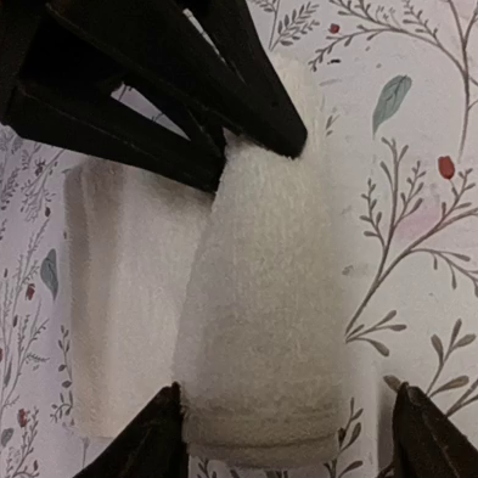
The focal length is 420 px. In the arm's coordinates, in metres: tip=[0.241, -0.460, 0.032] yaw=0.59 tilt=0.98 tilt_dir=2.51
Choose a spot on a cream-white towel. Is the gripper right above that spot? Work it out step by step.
Cream-white towel: pixel (259, 364)
Where the gripper would land: (291, 407)
Gap right in the image ≈ -0.003 m
Gap up in the image ≈ 0.010 m
Image right, in the arm's axes = (cos(yaw), sin(yaw)) = (cos(0.59), sin(0.59)) = (0.831, 0.556)
Image up, in the arm's axes = (-sin(yaw), cos(yaw)) = (-0.556, 0.831)
Move = gap right × image right + gap up × image up = -0.003 × (0.831, 0.556) + 0.010 × (-0.556, 0.831) = (-0.008, 0.007) m
Target = tip + move = (0.241, -0.460) + (-0.008, 0.007) = (0.233, -0.453) m
Length of the move = √((-0.008)² + 0.007²) = 0.011 m
Lined up (within 0.02 m)? 0.011 < 0.02, so yes
